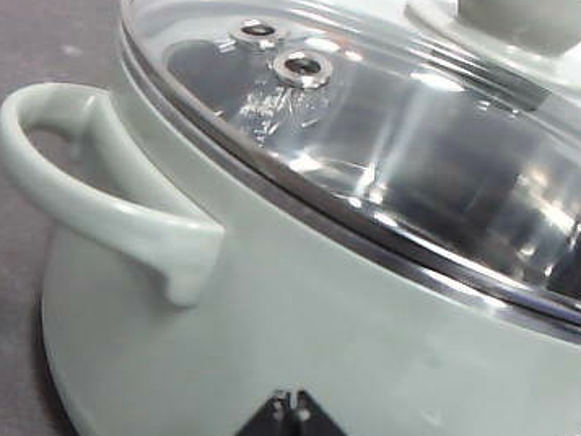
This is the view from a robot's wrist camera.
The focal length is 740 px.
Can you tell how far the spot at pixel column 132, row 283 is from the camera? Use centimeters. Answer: 21.0 cm from the camera.
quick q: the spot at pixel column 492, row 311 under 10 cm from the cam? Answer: no
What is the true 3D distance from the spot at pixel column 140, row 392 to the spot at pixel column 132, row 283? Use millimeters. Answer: Around 33 mm.
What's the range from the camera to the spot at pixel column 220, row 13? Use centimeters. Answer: Around 27.6 cm.
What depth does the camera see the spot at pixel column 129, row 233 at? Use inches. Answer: It's 7.0 in away.
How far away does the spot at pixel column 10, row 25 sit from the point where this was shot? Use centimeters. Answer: The depth is 55.8 cm.
